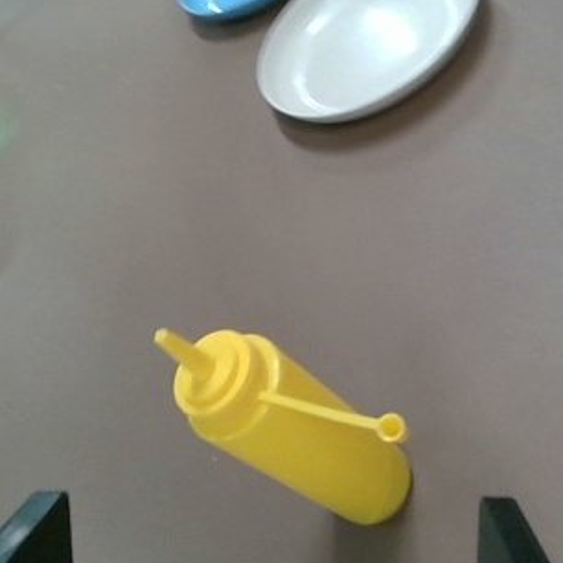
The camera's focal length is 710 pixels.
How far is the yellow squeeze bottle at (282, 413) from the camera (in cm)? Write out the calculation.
True size ≈ 4.6 cm
Endpoints: (252, 466), (306, 372)
Apparent size = √((306 - 252)² + (466 - 372)²) = 108 px
Distance from the camera = focal length × true size / apparent size = 710 × 4.6 / 108 = 30.2 cm
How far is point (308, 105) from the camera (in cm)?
57.4
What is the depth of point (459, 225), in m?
0.456
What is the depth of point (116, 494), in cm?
47.7
